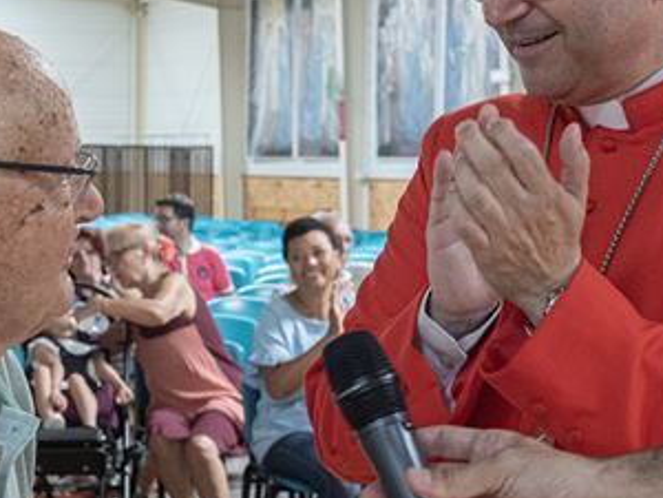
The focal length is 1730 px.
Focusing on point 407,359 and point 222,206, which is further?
point 222,206

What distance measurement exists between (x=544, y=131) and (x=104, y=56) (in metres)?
26.5

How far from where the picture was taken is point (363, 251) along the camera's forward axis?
12.4 metres

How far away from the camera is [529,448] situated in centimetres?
128

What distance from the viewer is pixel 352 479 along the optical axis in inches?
70.1

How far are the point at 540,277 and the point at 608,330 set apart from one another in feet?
0.23

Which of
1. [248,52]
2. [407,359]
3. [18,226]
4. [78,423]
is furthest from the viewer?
[248,52]

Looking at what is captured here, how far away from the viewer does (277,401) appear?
6490mm

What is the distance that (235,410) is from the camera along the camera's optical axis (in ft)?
23.4

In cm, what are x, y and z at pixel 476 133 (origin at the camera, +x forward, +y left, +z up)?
(143, -12, 9)

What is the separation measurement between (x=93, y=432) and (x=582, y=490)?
5350 mm

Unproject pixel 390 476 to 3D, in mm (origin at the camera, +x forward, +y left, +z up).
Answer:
(1280, -43, -168)

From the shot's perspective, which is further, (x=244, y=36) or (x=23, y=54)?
(x=244, y=36)

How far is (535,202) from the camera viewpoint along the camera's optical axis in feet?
4.59

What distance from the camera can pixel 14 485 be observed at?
1.43 m

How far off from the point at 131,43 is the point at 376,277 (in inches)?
1049

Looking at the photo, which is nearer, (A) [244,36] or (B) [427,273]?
(B) [427,273]

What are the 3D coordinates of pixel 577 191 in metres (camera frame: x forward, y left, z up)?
(1.46, -0.21, 0.05)

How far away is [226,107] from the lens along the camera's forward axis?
79.0 feet

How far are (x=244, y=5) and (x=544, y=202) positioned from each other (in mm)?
23070

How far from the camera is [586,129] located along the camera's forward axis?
1789 mm

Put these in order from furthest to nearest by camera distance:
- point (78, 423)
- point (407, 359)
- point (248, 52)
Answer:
point (248, 52) → point (78, 423) → point (407, 359)

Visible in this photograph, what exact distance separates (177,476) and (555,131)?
18.0 ft
